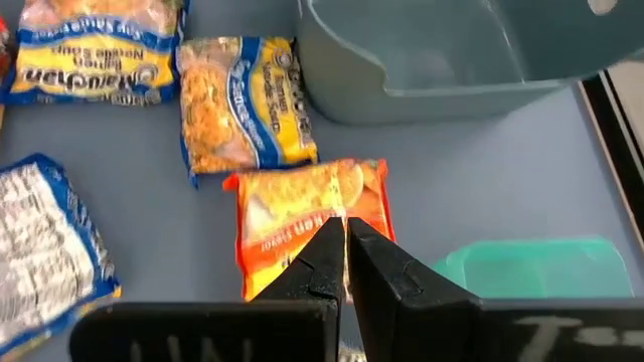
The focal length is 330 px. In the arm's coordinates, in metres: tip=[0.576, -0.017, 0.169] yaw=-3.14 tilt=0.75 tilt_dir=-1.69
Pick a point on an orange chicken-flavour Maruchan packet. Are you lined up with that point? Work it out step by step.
Orange chicken-flavour Maruchan packet: at (289, 200)
Spot straight below the gripper: (310, 279)
Error right in the picture ≈ -0.019 m
Error up in the picture ≈ 0.052 m
Picture right, in the arm's axes = (cos(yaw), sin(yaw)) = (cos(-3.14), sin(-3.14)) = (-1.000, -0.002)
Picture up, in the arm's axes = (-sin(yaw), cos(yaw)) = (0.002, -1.000)
Move = error right × picture right + error up × picture up = -0.019 × (-1.000, -0.002) + 0.052 × (0.002, -1.000) = (0.019, -0.052) m
Target = tip + move = (0.576, -0.017) + (0.019, -0.052) = (0.595, -0.069) m
Distance to move = √(0.019² + (-0.052)²) = 0.055 m
Lined up (within 0.02 m)? 0.055 ≥ 0.02, so no
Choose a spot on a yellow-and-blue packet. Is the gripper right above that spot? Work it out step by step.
Yellow-and-blue packet: at (99, 44)
Spot straight below the gripper: (310, 279)
Error right in the picture ≈ -0.174 m
Error up in the picture ≈ 0.170 m
Picture right, in the arm's axes = (cos(yaw), sin(yaw)) = (cos(-3.14), sin(-3.14)) = (-1.000, -0.002)
Picture up, in the arm's axes = (-sin(yaw), cos(yaw)) = (0.002, -1.000)
Move = error right × picture right + error up × picture up = -0.174 × (-1.000, -0.002) + 0.170 × (0.002, -1.000) = (0.174, -0.170) m
Target = tip + move = (0.576, -0.017) + (0.174, -0.170) = (0.750, -0.187) m
Distance to move = √(0.174² + (-0.170)²) = 0.243 m
Lined up (within 0.02 m)? 0.243 ≥ 0.02, so no
